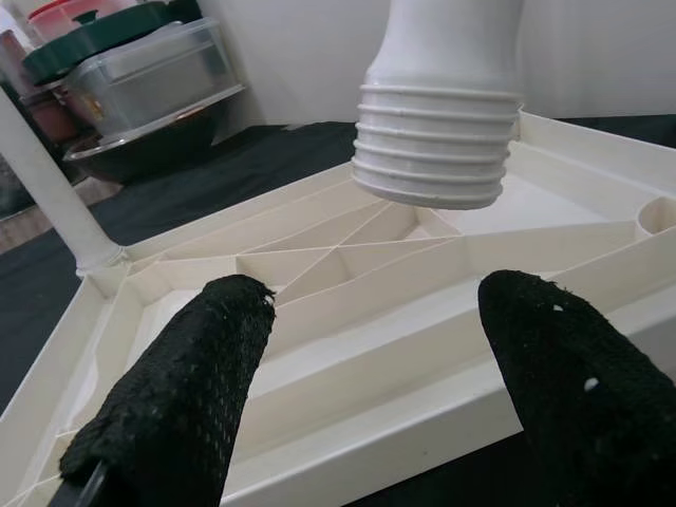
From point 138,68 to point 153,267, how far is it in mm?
541

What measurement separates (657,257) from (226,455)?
18.5 centimetres

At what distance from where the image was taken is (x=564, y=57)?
0.473 meters

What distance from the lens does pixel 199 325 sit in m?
0.073

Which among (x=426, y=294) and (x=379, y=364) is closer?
(x=379, y=364)

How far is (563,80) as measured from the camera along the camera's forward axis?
485 millimetres

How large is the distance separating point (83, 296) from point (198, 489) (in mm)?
356

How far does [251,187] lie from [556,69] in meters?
0.399

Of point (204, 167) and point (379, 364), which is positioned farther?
point (204, 167)

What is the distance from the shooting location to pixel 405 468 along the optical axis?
0.159 m

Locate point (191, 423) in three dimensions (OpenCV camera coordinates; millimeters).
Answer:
(-22, 25, 62)

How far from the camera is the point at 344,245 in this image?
27.0 cm

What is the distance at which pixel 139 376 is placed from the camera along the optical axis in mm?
62

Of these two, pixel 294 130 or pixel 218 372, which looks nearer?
pixel 218 372

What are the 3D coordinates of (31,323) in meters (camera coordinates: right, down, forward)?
(-0.292, 0.066, 0.403)

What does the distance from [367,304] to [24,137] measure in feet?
1.094

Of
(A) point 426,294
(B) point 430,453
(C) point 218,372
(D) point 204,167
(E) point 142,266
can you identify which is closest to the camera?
(C) point 218,372

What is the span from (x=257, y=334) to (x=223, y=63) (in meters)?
0.854

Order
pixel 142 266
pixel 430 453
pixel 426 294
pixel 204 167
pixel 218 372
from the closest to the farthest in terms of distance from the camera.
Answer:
pixel 218 372 → pixel 430 453 → pixel 426 294 → pixel 142 266 → pixel 204 167

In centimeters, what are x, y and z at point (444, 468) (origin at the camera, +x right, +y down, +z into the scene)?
(4.1, 8.5, 17.0)

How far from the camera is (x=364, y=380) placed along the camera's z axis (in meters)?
0.179

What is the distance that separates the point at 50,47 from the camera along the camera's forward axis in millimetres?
714

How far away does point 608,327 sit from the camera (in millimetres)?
70
